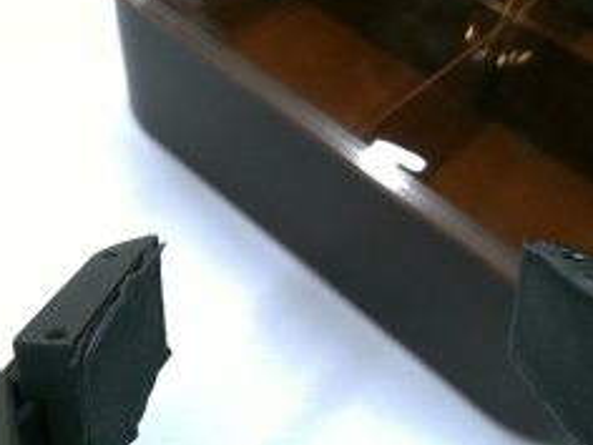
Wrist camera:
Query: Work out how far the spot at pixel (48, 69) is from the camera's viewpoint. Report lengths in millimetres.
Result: approximately 254 mm
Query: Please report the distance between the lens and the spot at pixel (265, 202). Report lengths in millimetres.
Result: approximately 200 mm
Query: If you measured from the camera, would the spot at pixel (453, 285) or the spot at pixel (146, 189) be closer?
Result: the spot at pixel (453, 285)
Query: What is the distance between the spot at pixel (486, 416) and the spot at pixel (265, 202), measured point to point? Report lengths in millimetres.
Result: approximately 106 mm
